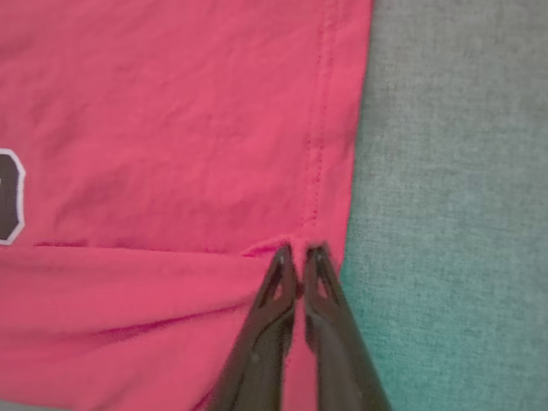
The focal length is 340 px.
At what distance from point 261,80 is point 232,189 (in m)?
0.043

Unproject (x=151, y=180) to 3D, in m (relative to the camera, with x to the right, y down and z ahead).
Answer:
(-0.048, -0.010, 0.136)

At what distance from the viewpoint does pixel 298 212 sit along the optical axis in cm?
12.0

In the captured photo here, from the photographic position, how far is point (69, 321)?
0.447 feet

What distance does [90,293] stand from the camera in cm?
13.7

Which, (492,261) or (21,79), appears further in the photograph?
(21,79)

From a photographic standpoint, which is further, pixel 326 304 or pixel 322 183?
pixel 322 183

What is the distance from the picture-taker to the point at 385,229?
0.402ft

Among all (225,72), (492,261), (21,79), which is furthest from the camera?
(21,79)

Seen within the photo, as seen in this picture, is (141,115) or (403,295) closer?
(403,295)

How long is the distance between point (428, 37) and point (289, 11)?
2.09 inches

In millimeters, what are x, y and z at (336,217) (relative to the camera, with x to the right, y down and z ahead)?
(22, 4, 117)

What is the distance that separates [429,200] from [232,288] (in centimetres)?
7.8

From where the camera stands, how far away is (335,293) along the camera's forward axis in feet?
0.276

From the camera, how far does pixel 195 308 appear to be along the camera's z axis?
122mm

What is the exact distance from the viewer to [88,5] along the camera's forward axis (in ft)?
0.487

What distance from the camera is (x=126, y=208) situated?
13.8 cm

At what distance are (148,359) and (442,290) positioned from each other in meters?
0.114

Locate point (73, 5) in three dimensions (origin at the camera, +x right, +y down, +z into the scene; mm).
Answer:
(-85, -85, 150)

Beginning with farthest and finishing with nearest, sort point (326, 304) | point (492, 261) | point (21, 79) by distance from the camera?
point (21, 79)
point (492, 261)
point (326, 304)

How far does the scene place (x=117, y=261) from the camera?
0.134m

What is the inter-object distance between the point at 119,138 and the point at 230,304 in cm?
8.1

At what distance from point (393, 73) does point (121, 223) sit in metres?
0.122
